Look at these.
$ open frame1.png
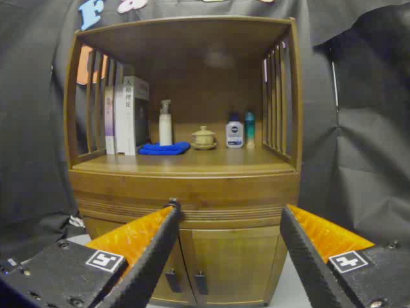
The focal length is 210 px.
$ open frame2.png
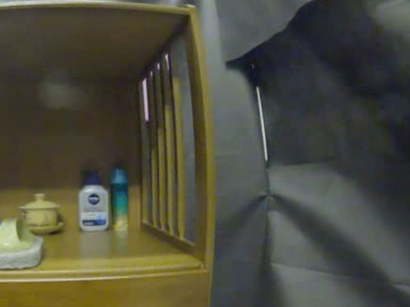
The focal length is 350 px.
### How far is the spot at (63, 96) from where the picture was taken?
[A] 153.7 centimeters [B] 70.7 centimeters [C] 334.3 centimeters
[B] 70.7 centimeters

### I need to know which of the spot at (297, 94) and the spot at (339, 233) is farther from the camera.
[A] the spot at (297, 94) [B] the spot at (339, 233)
[A] the spot at (297, 94)

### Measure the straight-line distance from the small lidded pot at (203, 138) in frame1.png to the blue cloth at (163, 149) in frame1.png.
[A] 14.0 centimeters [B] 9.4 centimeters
[A] 14.0 centimeters

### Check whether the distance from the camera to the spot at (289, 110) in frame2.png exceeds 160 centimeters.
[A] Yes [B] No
[B] No

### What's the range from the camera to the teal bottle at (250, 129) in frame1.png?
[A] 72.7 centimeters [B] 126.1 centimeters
[A] 72.7 centimeters

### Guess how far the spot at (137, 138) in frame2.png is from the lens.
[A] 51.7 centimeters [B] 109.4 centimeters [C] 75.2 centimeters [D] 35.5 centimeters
[C] 75.2 centimeters

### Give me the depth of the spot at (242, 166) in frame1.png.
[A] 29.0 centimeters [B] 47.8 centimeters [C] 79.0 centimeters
[B] 47.8 centimeters

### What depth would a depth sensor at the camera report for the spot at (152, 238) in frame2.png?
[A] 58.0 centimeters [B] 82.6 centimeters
[A] 58.0 centimeters

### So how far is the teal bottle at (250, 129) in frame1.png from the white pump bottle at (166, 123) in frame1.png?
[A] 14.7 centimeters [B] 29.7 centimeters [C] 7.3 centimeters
[B] 29.7 centimeters

